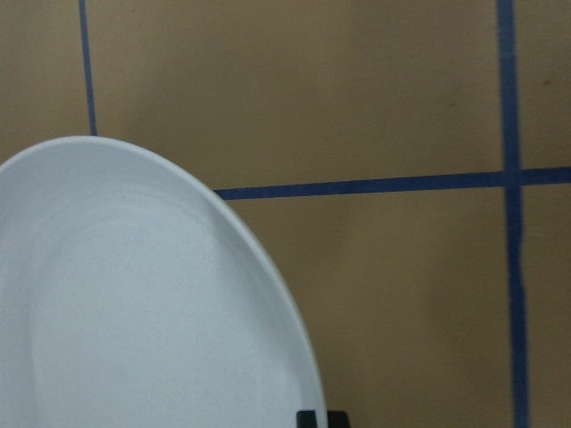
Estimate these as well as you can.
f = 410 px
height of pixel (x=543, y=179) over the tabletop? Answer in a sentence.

Its height is 0.0 cm.

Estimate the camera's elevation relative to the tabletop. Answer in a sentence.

The camera is at 30.3 cm.

